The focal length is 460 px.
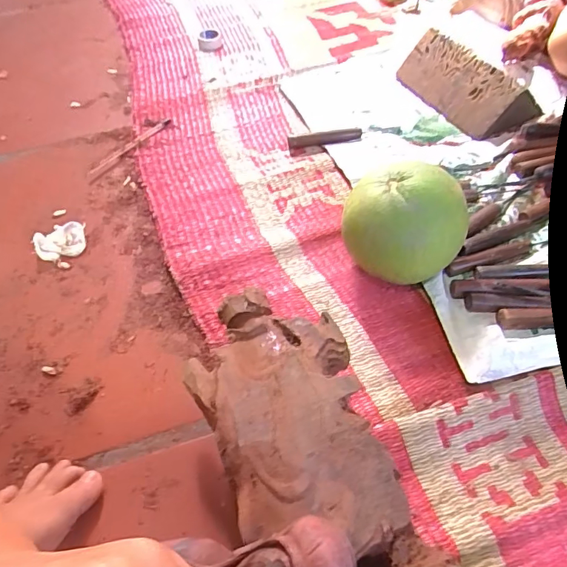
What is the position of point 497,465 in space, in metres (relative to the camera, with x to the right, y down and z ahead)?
(0.197, 0.168, 0.424)

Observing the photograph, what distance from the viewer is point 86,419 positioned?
1.544ft

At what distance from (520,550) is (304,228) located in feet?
1.312

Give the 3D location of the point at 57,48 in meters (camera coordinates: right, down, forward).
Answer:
(-0.453, -0.470, 0.920)

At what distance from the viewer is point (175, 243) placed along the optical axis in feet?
1.944

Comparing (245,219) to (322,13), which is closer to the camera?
(245,219)

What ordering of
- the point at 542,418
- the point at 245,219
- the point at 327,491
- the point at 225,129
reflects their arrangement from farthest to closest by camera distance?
the point at 225,129 → the point at 245,219 → the point at 542,418 → the point at 327,491

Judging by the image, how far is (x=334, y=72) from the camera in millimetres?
788

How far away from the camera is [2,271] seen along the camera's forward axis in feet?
1.917

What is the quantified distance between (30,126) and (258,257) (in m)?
0.485

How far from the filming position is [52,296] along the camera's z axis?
0.557 m

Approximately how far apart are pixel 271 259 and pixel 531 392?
0.315 m

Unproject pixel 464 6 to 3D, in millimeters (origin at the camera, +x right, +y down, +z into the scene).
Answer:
(328, -502, 833)

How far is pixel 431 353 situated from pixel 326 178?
11.47 inches

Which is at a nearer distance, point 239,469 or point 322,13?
point 239,469

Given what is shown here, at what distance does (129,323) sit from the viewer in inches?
20.93

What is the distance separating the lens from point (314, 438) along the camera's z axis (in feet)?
1.175

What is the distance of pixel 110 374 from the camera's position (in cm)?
49.4

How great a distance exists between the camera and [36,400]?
482mm

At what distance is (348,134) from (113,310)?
0.418 m

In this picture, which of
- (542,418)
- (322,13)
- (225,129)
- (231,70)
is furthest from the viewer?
(322,13)

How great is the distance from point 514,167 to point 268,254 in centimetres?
36.0

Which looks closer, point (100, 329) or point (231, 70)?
point (100, 329)
